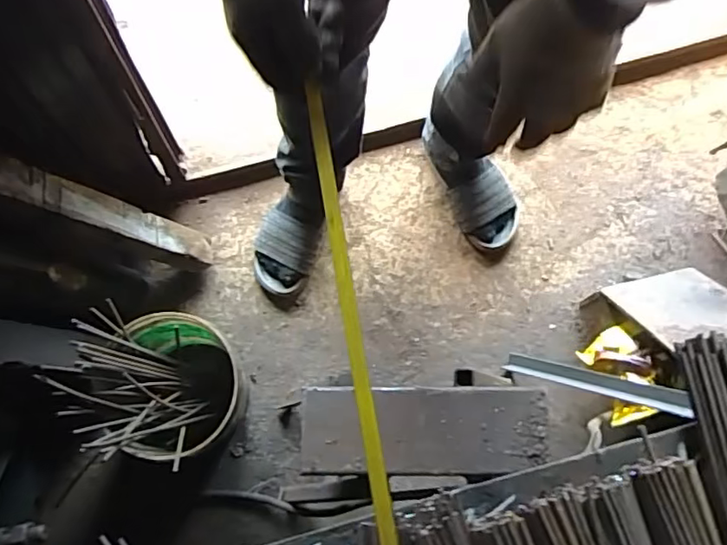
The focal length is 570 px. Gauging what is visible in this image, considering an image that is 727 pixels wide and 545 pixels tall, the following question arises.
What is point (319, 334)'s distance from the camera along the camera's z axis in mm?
947

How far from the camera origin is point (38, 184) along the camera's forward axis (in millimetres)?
687

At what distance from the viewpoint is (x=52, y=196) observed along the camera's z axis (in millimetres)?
697

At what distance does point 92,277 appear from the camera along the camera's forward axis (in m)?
0.82

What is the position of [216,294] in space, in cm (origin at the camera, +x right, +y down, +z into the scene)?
(-25.6, 3.8, 95.3)

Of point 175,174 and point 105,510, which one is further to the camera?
point 175,174

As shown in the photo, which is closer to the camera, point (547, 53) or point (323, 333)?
point (547, 53)

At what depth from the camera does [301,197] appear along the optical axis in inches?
35.60

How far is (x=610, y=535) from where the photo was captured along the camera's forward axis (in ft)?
1.59

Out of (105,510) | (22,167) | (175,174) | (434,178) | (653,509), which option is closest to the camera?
(653,509)

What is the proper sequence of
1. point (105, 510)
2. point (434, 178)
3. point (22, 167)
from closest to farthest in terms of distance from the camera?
1. point (22, 167)
2. point (105, 510)
3. point (434, 178)

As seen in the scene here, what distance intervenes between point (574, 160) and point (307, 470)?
77.1 cm

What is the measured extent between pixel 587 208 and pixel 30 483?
99.7 centimetres

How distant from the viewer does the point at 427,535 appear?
47.6 centimetres

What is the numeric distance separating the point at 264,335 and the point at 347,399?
0.34m

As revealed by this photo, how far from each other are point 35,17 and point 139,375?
1.422ft

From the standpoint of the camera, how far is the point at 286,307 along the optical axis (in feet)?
3.14

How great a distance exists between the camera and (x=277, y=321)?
0.95 metres

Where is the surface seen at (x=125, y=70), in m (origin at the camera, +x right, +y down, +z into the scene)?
(-0.295, -0.247, 0.684)

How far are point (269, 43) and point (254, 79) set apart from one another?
659 millimetres

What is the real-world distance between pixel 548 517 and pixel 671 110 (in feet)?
3.02

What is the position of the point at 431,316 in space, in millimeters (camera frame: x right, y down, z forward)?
(110, 76, 969)
